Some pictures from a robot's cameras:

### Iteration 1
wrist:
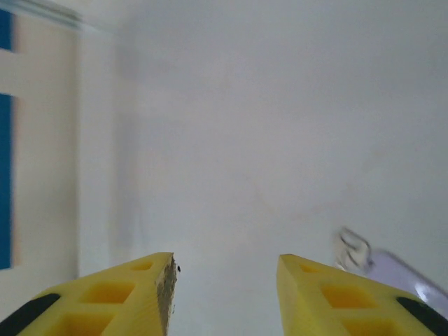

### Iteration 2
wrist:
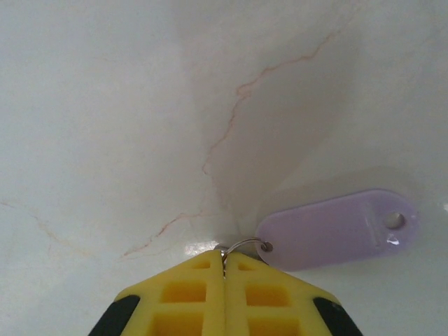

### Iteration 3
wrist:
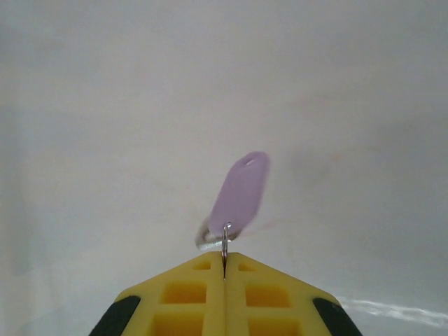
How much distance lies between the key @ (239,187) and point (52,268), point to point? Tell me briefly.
About 27.1 cm, straight-line.

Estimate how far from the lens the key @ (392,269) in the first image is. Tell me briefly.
16.7 cm.

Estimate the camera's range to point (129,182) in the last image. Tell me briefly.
Close to 24.1 cm.

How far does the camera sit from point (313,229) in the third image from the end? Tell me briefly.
Looks like 20.8 cm.

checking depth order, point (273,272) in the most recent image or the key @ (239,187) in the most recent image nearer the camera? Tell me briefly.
Point (273,272) in the most recent image is in front.

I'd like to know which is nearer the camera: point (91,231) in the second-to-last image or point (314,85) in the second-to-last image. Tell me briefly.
I'd say point (314,85) in the second-to-last image.

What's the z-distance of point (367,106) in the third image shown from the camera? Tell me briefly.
Looks like 14.4 cm.

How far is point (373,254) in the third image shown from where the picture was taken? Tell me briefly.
Depth: 14.8 cm.

